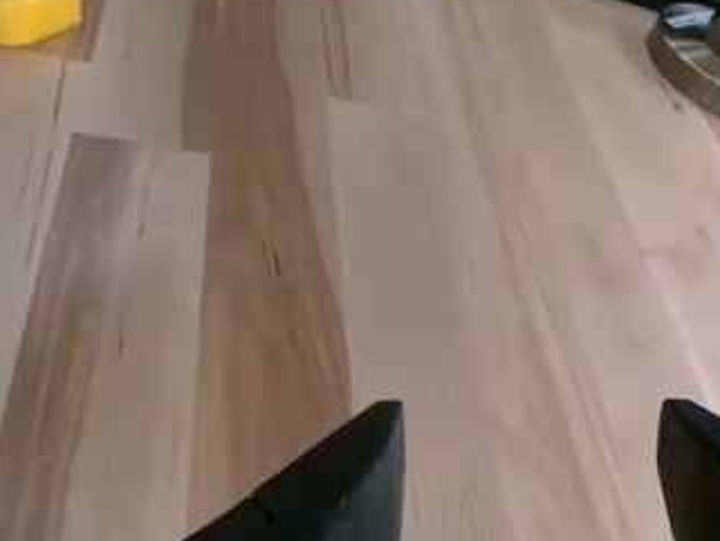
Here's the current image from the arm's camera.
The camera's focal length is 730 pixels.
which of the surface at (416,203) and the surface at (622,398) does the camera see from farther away The surface at (416,203).
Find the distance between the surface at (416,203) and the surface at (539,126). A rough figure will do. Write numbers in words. Ten centimetres.
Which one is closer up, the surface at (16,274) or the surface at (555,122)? The surface at (16,274).
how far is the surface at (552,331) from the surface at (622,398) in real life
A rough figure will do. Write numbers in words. Three centimetres.
